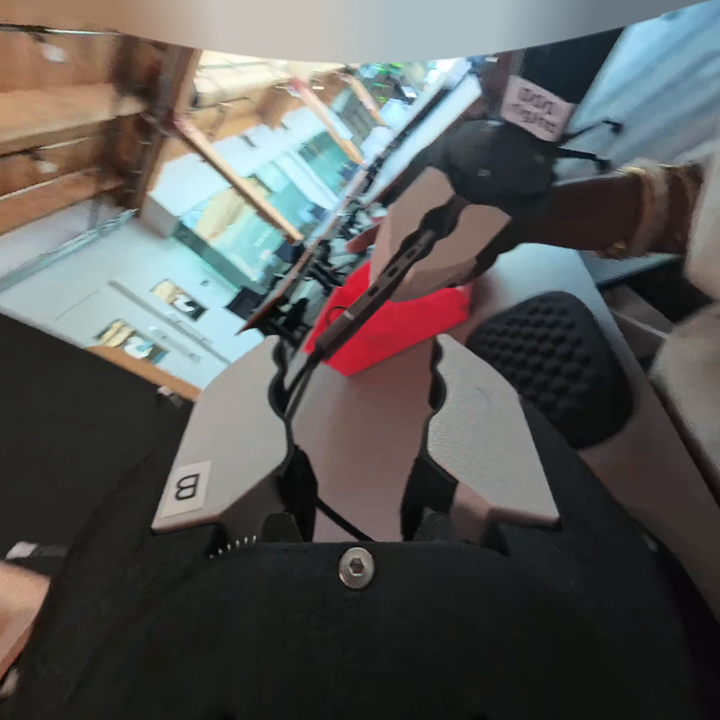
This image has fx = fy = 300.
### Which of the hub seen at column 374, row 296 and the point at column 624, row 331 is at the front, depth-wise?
the hub seen at column 374, row 296

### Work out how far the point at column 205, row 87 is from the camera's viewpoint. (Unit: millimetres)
4585 millimetres

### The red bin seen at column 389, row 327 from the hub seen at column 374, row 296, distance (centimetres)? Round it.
30 centimetres

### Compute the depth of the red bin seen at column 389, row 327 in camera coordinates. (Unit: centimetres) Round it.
46 centimetres

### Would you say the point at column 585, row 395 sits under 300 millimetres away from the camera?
yep

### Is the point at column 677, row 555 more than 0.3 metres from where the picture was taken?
nope

